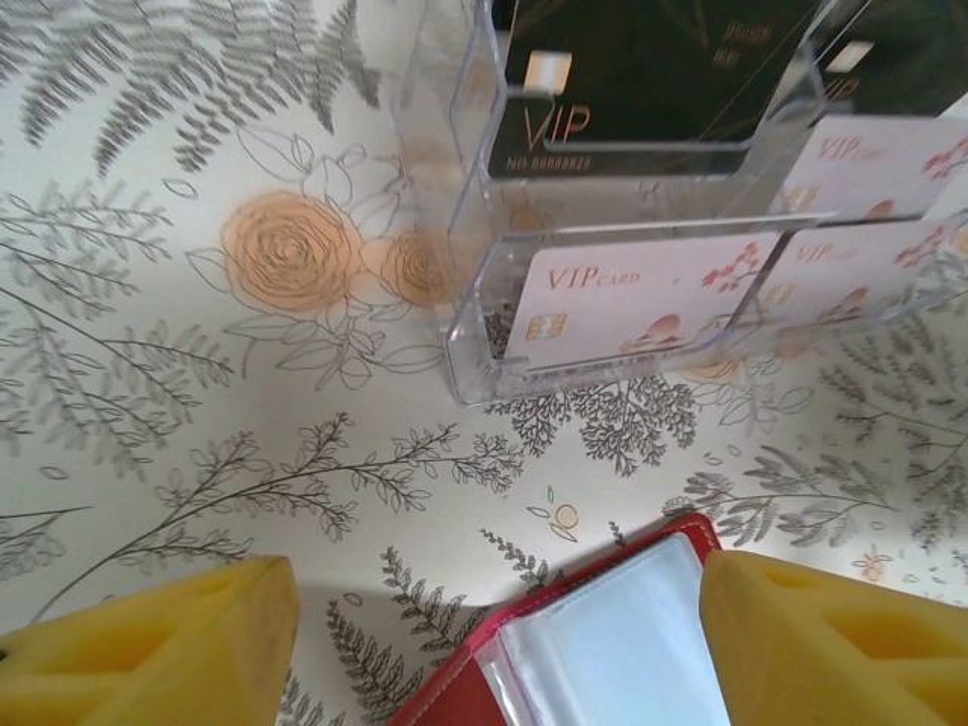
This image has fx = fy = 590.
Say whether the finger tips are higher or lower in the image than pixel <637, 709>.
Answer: Higher
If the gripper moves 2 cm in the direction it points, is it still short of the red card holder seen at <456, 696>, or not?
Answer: Yes
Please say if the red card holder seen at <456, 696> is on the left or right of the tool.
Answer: Left
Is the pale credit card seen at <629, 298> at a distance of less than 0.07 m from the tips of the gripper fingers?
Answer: No
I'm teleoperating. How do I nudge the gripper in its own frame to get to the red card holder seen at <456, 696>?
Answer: 1.1 cm left, 7.8 cm down and 3.4 cm forward
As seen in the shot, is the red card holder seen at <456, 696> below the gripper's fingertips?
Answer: Yes
